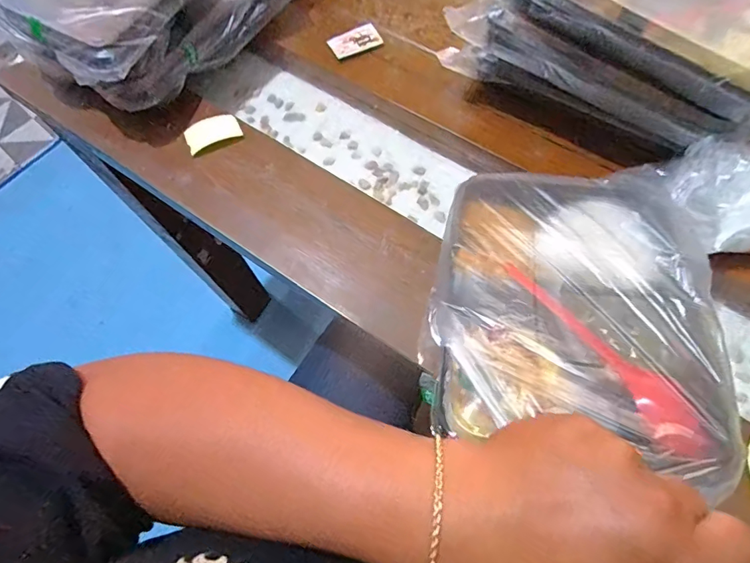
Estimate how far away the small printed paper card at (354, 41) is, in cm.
50.2
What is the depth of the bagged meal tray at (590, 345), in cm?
32.5
